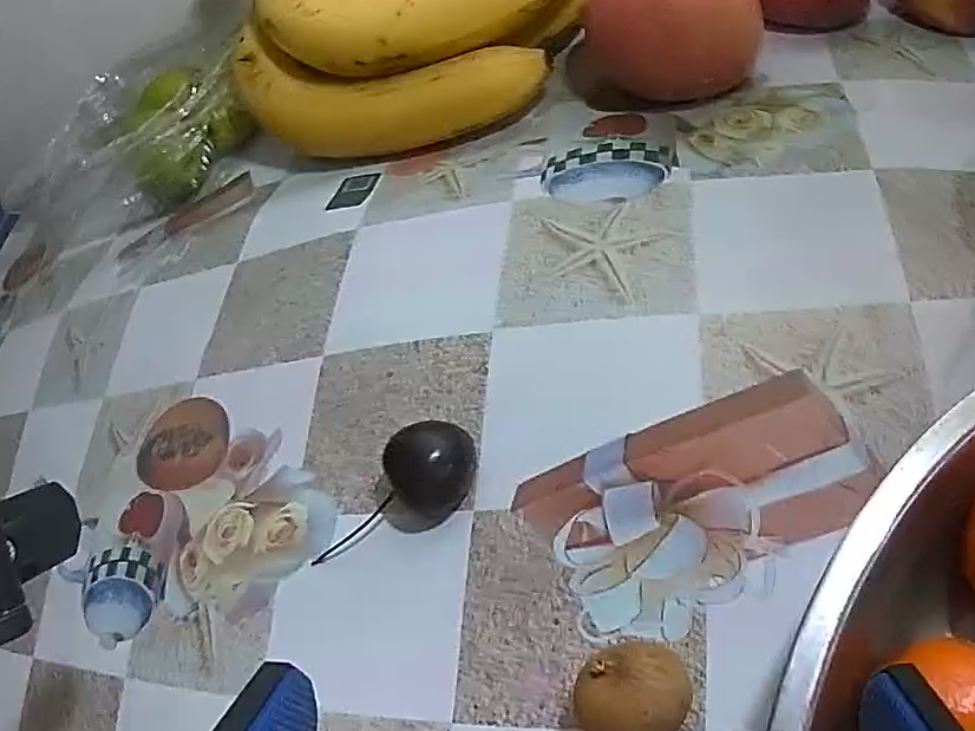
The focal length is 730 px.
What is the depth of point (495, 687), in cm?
18.5
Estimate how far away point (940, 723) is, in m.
0.090
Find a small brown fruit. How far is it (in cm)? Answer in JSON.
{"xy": [629, 691], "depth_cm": 15.4}
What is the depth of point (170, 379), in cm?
27.2
